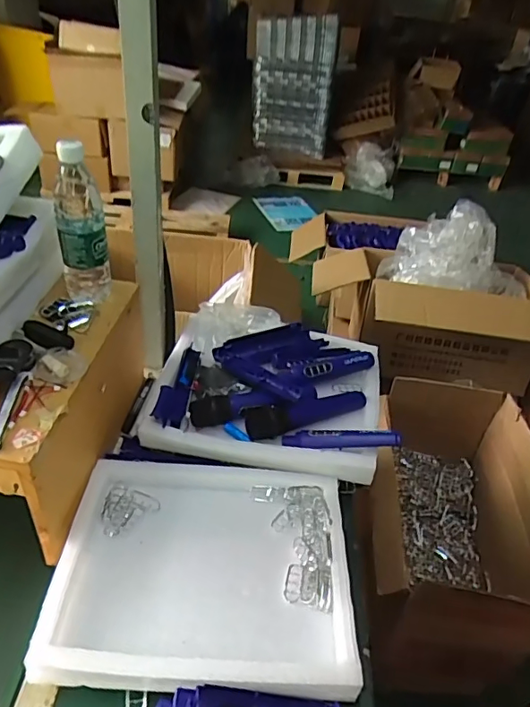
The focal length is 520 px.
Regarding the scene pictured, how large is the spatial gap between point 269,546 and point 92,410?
30.4 centimetres

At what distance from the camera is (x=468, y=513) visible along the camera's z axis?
1.270m

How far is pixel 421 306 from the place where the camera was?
1.404 metres

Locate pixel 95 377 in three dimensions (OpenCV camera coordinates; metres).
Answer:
(-0.229, 0.033, 0.709)

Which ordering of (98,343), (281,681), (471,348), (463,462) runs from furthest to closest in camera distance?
(471,348) → (463,462) → (98,343) → (281,681)

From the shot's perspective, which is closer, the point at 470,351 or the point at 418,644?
the point at 418,644

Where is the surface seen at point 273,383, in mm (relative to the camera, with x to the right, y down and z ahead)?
(13, 47, 812)

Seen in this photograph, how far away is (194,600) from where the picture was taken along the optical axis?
62.0 centimetres

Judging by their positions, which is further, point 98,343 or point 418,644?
point 418,644

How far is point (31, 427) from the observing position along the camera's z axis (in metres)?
0.588

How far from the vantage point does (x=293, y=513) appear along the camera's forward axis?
725 millimetres

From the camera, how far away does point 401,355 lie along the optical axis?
5.248 feet

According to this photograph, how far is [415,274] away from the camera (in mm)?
1526

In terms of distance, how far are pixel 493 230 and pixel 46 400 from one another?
145.4 centimetres

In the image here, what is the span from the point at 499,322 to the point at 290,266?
4.969 feet

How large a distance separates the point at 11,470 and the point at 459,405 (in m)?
0.975

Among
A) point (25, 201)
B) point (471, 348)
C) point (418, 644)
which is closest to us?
point (25, 201)

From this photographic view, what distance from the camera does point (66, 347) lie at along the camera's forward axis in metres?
0.692

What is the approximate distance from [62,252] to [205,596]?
507mm

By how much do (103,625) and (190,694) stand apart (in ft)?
0.396

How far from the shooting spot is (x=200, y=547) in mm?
682

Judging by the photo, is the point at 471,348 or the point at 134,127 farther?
the point at 471,348

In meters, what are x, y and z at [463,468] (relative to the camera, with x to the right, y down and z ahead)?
(0.497, 0.287, 1.312)
